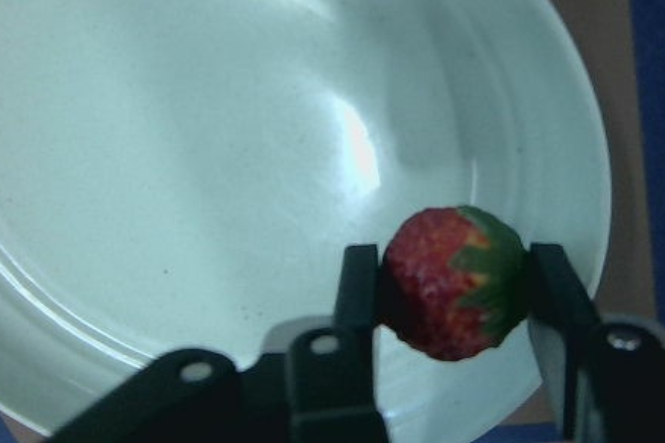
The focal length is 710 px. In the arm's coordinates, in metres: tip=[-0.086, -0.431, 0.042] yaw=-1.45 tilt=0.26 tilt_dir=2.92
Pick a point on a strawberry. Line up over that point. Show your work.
Strawberry: pixel (451, 270)
Spot straight below the gripper: (456, 289)
Gap right in the image ~ 0.000 m
Gap up in the image ~ 0.014 m
Image right, in the arm's axes = (cos(yaw), sin(yaw)) = (cos(-1.45), sin(-1.45)) = (0.121, -0.993)
Image up, in the arm's axes = (-sin(yaw), cos(yaw)) = (0.993, 0.121)
Move = gap right * image right + gap up * image up = 0.000 * (0.121, -0.993) + 0.014 * (0.993, 0.121) = (0.014, 0.002) m
Target = tip + move = (-0.086, -0.431) + (0.014, 0.002) = (-0.072, -0.429) m
Length of the move = sqrt(0.014**2 + 0.002**2) = 0.014 m
Lined up before the move (within 0.02 m)? 0.014 < 0.02, so yes
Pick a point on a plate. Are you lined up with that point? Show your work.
Plate: pixel (216, 43)
Spot straight below the gripper: (456, 289)
Gap right in the image ~ -0.059 m
Gap up in the image ~ 0.046 m
Image right, in the arm's axes = (cos(yaw), sin(yaw)) = (cos(-1.45), sin(-1.45)) = (0.121, -0.993)
Image up, in the arm's axes = (-sin(yaw), cos(yaw)) = (0.993, 0.121)
Move = gap right * image right + gap up * image up = -0.059 * (0.121, -0.993) + 0.046 * (0.993, 0.121) = (0.039, 0.064) m
Target = tip + move = (-0.086, -0.431) + (0.039, 0.064) = (-0.047, -0.367) m
Length of the move = sqrt(0.039**2 + 0.064**2) = 0.075 m
Lined up (within 0.02 m)? 0.075 >= 0.02, so no
